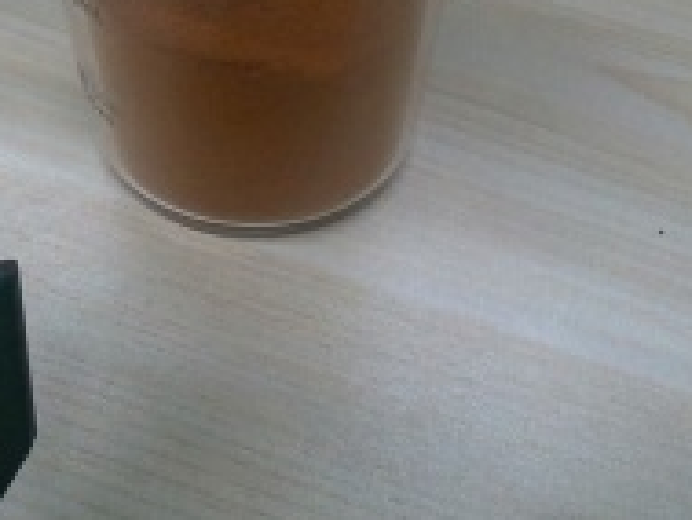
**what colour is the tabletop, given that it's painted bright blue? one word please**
beige

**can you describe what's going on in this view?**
a clear container holding an orange-brown powder stands on a pale wood-grain surface, with its top cut off by the frame. a dark piece, probably part of the gripper, pokes in at the left edge. the rest of the surface is mostly empty apart from a tiny dark speck on the right.

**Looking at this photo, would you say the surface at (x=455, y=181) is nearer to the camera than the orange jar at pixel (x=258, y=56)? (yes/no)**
No.

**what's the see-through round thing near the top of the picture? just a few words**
a clear container of brownish powder

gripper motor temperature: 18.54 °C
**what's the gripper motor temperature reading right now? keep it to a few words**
18.54 °C

